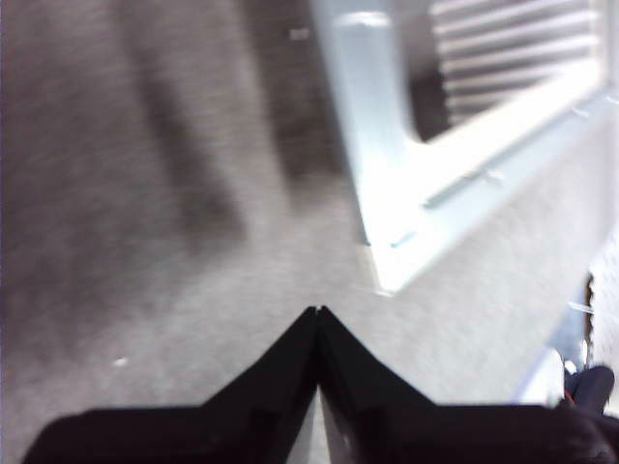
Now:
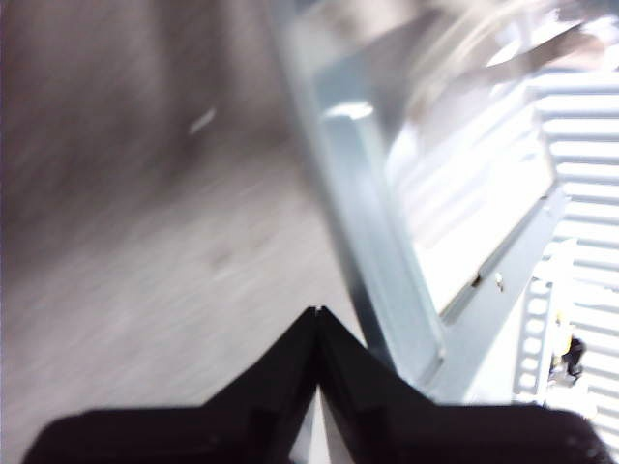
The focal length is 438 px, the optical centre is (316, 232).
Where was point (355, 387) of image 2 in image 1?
on the gripper
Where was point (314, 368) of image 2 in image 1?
on the gripper
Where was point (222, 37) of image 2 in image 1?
out of view
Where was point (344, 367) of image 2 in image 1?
on the gripper
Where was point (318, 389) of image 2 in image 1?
on the gripper
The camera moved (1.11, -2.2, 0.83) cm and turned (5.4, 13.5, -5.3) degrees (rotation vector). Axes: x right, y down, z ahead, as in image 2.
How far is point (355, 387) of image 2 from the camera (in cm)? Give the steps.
Match in image 1: it moves with the camera, so can't triangulate
Estimated depth ≈ 8.4 cm
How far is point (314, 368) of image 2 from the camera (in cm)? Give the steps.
Match in image 1: it moves with the camera, so can't triangulate
Estimated depth ≈ 11.1 cm
